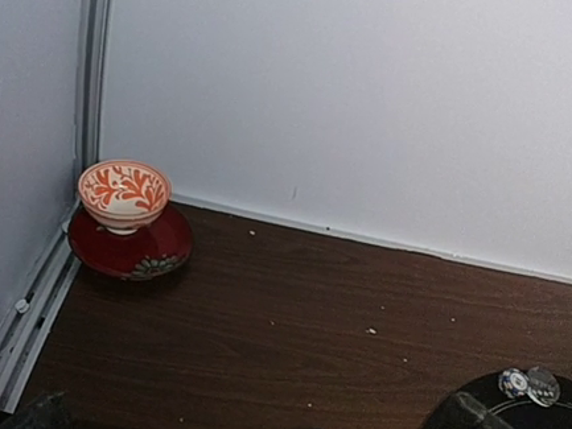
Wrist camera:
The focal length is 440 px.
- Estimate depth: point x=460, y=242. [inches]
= 28.1
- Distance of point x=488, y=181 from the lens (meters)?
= 0.647
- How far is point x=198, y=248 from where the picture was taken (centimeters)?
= 56.4
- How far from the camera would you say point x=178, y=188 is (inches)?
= 25.7
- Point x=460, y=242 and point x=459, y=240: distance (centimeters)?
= 0.5
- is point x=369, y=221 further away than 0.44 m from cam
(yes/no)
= yes
